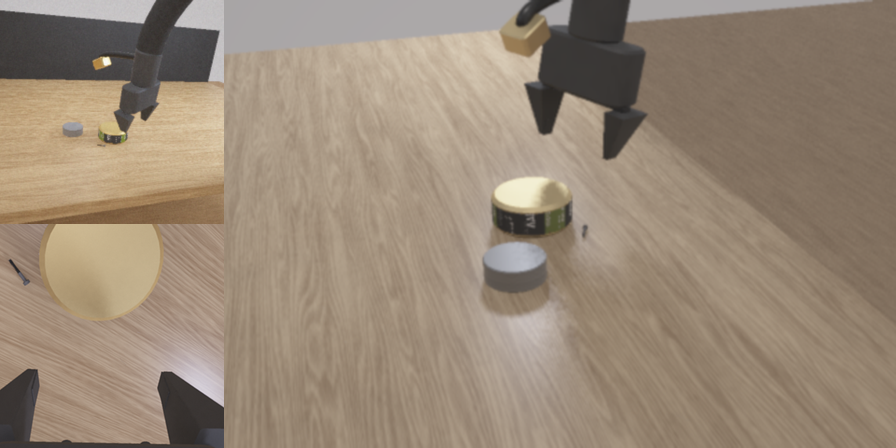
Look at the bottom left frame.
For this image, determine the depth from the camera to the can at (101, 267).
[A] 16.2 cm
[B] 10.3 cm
A
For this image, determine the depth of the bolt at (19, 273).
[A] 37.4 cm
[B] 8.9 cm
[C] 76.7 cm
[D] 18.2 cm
D
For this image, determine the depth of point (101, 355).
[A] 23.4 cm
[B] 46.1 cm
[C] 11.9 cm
A
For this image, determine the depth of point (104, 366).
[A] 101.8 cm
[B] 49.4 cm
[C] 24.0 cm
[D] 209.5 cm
C
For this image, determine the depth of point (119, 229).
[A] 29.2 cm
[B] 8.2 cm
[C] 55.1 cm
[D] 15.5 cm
D
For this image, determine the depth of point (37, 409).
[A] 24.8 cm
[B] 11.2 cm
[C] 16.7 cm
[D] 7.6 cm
A
